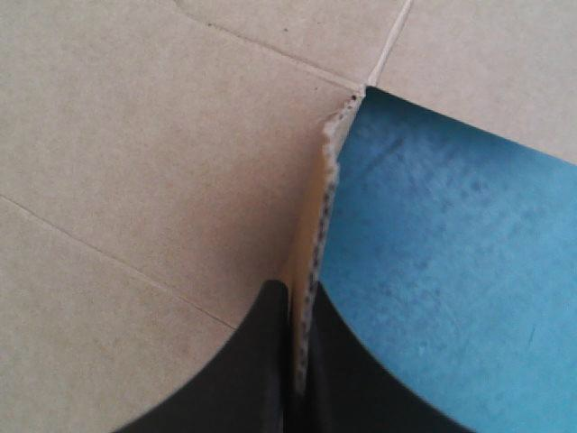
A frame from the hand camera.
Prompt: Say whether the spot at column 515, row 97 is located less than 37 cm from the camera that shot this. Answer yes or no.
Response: Yes.

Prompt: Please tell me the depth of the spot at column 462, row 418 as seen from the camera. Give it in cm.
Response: 20.7

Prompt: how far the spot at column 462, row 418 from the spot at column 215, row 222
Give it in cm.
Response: 14.5

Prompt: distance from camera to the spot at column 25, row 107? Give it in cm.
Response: 20.5

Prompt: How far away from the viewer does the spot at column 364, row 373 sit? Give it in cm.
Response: 7.6

